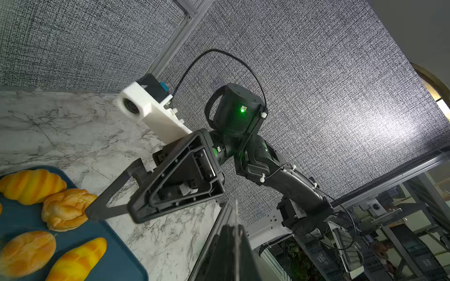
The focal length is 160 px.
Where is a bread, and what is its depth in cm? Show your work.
Position in the image: (66, 205)
Endpoints: (64, 191), (76, 227)
Span in pixels = √((76 - 64)² + (227 - 191)²) = 38 px
True span ≈ 8.0 cm
Depth = focal length × true span / span in pixels = 160 × 8.0 / 38 = 33.7 cm
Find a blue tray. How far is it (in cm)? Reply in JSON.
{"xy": [119, 265], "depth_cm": 37.9}
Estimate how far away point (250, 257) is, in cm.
6.8
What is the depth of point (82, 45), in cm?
48.4
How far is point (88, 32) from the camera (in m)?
0.471
